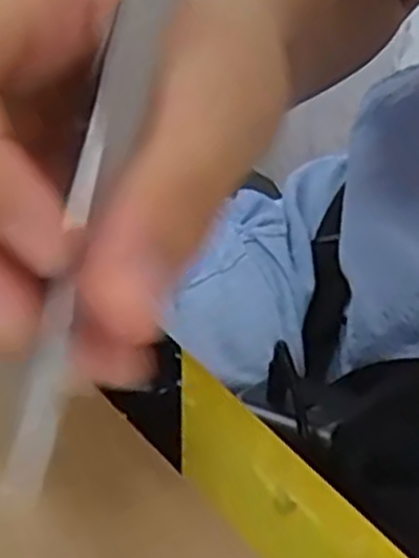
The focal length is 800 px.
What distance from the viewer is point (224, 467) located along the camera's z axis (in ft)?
0.569

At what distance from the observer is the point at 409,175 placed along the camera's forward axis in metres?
0.381

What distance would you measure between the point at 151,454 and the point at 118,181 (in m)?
0.064

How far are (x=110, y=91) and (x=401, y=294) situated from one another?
23.2 centimetres

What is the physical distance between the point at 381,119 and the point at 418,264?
9.3 centimetres

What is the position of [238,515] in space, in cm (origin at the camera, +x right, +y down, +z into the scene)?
(0.5, 4.7, 16.8)

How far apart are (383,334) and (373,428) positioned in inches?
2.35

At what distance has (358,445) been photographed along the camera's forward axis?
1.019ft

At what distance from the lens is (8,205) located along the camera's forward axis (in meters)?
0.125

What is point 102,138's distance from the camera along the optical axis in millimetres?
140

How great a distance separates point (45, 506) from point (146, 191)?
0.069 m

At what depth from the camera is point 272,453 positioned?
176mm

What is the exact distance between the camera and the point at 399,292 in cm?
35.2

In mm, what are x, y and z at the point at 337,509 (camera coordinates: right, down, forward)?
(25, 45, 169)

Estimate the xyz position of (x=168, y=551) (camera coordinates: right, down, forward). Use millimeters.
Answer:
(-9, 53, 161)

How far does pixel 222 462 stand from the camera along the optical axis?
174 mm

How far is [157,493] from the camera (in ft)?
0.550
